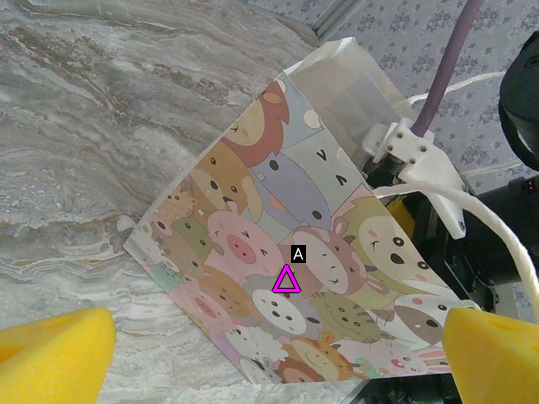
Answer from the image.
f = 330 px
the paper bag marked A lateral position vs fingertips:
0.6 centimetres right
